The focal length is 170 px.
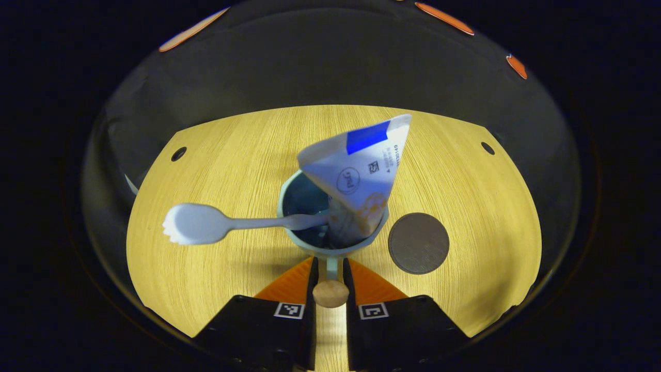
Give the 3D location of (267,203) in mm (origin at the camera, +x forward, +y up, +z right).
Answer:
(273, -26, -109)

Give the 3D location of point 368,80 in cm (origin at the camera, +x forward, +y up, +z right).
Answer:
(30.2, 29.3, 9.2)

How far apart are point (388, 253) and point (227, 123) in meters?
0.569

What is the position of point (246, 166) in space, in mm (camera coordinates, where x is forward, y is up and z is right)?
(322, 58, -182)

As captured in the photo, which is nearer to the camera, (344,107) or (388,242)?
(388,242)

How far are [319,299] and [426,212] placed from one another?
0.820 feet

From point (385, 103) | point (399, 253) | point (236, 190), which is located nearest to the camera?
point (399, 253)

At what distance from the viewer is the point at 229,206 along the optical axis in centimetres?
26.7

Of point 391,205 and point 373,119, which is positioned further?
point 373,119

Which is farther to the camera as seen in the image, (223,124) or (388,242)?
(223,124)

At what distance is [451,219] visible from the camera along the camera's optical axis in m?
0.247

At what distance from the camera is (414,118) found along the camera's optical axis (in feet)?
1.405

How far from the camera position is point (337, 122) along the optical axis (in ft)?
1.301

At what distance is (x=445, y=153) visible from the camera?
1.158 ft

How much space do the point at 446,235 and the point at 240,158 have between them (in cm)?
46.3

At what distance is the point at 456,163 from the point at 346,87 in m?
0.353

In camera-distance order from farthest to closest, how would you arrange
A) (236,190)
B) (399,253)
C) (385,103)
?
1. (385,103)
2. (236,190)
3. (399,253)

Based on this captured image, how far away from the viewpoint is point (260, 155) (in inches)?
13.34

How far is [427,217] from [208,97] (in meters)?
0.592

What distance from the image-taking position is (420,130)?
0.399m

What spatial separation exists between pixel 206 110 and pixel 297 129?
11.44 inches

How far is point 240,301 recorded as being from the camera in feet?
0.214

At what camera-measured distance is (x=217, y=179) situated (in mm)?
304
